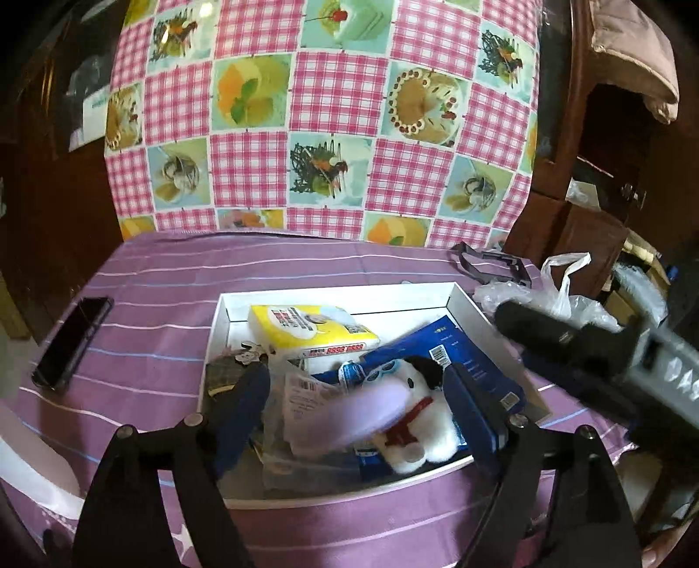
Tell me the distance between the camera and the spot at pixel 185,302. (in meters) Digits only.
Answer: 0.280
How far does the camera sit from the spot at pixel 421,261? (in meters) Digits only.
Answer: 0.415
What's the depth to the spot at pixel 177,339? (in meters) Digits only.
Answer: 0.234
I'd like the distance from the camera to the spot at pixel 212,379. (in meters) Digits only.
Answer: 0.158
